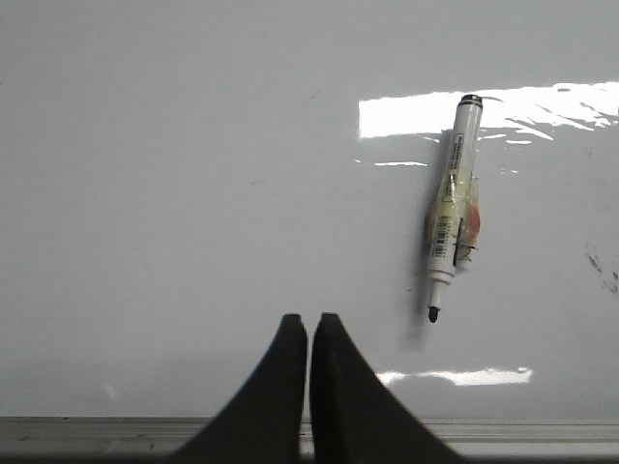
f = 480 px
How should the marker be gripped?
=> By the barrel, avoiding the tip.
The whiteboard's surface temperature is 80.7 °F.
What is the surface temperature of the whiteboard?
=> The whiteboard's surface temperature is 80.7 °F.
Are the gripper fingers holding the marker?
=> No, they aren't.
Which is at a greater distance from the camera, pixel x=119, y=391 or the whiteboard located at x=194, y=174?
=> the whiteboard located at x=194, y=174
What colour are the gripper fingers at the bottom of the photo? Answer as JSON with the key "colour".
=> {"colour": "black"}
